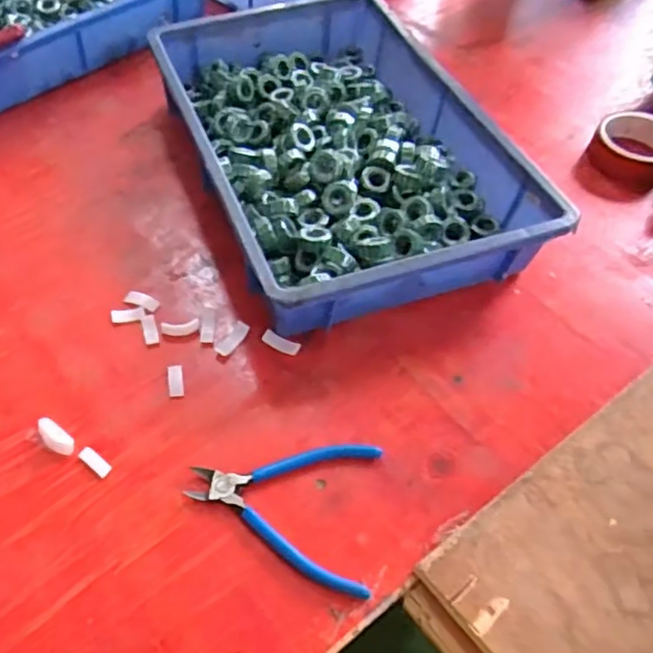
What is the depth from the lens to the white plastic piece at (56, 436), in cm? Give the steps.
Opposite edges: (37, 422), (73, 454)
Actual span parallel to the image plane ~ 3.9 cm
Span in the image = sqrt((73 - 37)**2 + (454 - 422)**2) = 48 px
Focal length ~ 620 px
Depth = focal length * actual span / span in the image = 620 * 3.9 / 48 = 50.4 cm
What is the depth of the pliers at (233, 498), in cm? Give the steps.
Opposite edges: (193, 467), (370, 596)
Actual span parallel to the image plane ~ 16.6 cm
Span in the image = sqrt((370 - 193)**2 + (596 - 467)**2) = 219 px
Depth = focal length * actual span / span in the image = 620 * 16.6 / 219 = 47.0 cm
